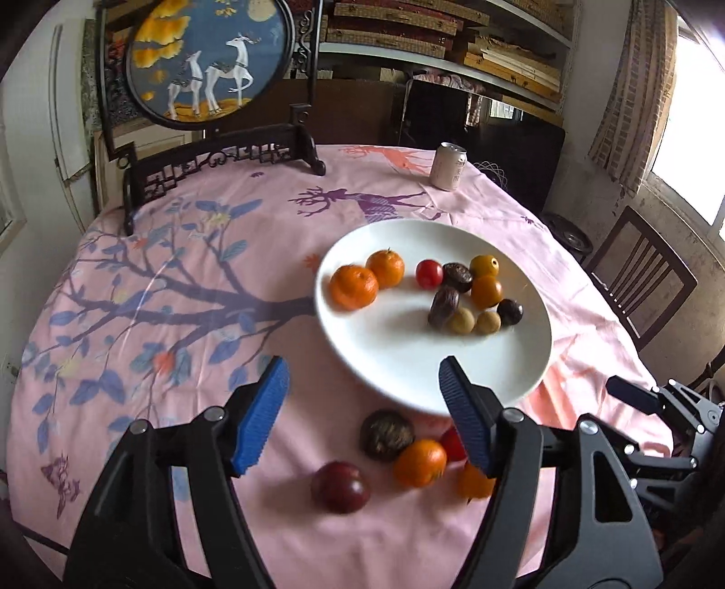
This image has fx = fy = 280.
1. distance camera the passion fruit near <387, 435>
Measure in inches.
About 7.0 inches from the camera.
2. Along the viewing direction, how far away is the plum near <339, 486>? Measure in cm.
13.8 centimetres or so.
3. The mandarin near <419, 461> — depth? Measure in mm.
Close to 156 millimetres.
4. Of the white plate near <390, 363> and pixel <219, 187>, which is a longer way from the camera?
The more distant is pixel <219, 187>.
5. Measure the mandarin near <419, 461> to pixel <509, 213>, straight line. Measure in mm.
Roughly 486 millimetres in a straight line.
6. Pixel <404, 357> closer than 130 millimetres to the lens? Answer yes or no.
No.
